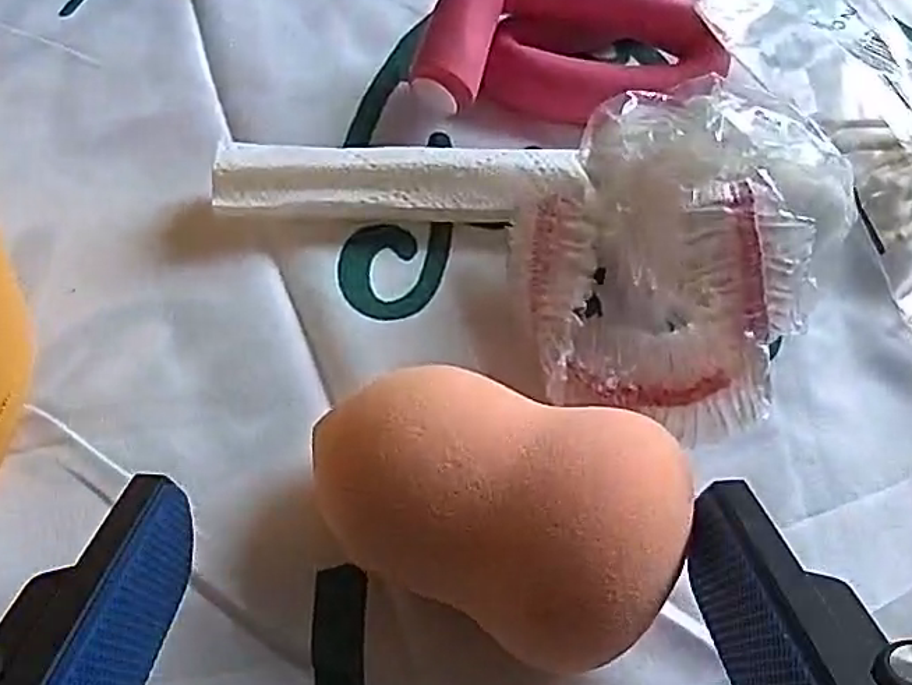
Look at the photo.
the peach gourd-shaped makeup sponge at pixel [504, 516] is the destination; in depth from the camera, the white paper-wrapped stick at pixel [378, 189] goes closer
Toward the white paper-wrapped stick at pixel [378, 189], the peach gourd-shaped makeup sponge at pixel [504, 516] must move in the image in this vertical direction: up.
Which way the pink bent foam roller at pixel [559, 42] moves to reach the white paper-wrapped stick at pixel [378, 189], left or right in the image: left.
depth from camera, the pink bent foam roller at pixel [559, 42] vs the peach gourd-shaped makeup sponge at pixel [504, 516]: farther
